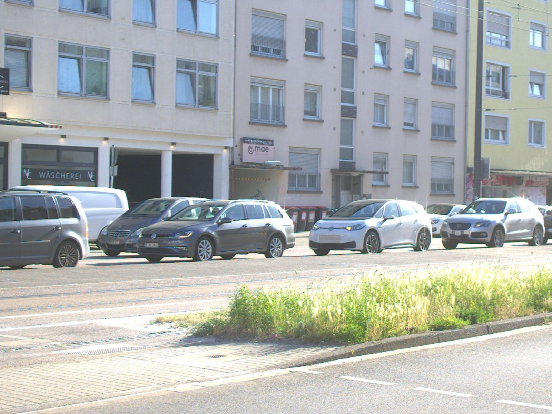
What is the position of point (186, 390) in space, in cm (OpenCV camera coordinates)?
(-66, 133, 866)

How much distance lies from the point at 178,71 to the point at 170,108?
4.74ft

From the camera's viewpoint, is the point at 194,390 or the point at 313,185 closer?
the point at 194,390

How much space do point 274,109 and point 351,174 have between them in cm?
653

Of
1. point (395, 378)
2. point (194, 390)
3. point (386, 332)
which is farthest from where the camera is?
point (386, 332)

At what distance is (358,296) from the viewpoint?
1293 cm

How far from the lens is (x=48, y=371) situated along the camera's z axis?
9324 millimetres

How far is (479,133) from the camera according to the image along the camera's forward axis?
203 ft

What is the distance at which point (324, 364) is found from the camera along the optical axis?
1007cm

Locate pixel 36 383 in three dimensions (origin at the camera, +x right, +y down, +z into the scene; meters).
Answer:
(-1.77, 1.30, 8.73)

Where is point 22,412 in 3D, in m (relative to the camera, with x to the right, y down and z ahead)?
(-1.65, 1.32, 7.67)

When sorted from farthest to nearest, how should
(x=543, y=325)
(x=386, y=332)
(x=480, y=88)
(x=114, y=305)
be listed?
(x=480, y=88) > (x=114, y=305) > (x=543, y=325) > (x=386, y=332)

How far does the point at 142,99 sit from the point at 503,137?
93.0ft

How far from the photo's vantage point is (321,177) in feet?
170

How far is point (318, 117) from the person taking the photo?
51.2 metres

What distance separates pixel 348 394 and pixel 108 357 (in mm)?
2445

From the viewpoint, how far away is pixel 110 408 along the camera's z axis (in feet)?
25.7

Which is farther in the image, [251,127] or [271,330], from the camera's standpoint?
[251,127]

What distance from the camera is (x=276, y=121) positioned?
4894cm

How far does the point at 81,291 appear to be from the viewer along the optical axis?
17.4 metres

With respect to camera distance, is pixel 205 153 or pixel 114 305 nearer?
pixel 114 305

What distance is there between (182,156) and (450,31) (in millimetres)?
20433

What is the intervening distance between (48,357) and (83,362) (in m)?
0.51
